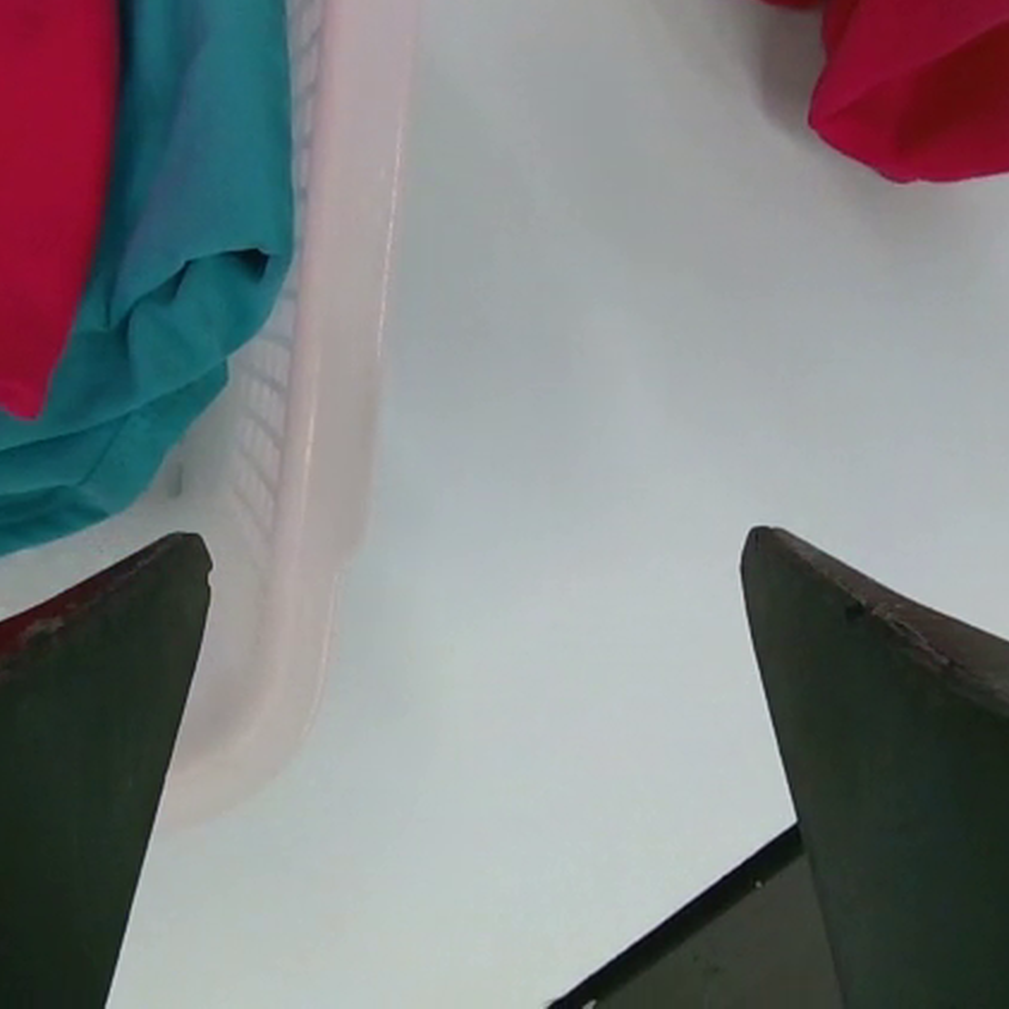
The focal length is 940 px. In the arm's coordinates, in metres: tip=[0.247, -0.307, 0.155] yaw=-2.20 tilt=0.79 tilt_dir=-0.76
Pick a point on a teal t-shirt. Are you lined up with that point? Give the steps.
Teal t-shirt: at (190, 221)
Spot straight below the gripper: (415, 451)
Offset right in the image ≈ -0.054 m
Offset up in the image ≈ 0.061 m
Image right, in the arm's axes = (cos(yaw), sin(yaw)) = (cos(-2.20), sin(-2.20)) = (-0.589, -0.808)
Image up, in the arm's axes = (-sin(yaw), cos(yaw)) = (0.808, -0.589)
Move = offset right × image right + offset up × image up = -0.054 × (-0.589, -0.808) + 0.061 × (0.808, -0.589) = (0.081, 0.008) m
Goal = tip + move = (0.247, -0.307) + (0.081, 0.008) = (0.328, -0.299) m
Length of the move = √(0.081² + 0.008²) = 0.081 m
Lined up (within 0.02 m)? 0.081 ≥ 0.02, so no
